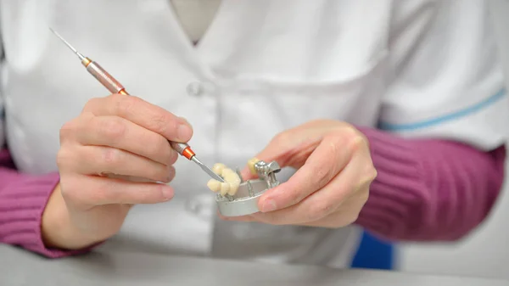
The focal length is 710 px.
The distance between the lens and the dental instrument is 52 centimetres.
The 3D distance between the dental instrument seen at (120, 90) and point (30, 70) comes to 12 centimetres.
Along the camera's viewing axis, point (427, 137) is 68 centimetres out.
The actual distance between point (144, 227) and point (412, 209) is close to 25 centimetres.
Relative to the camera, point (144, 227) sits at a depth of 66 centimetres.
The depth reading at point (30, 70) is 60 centimetres.
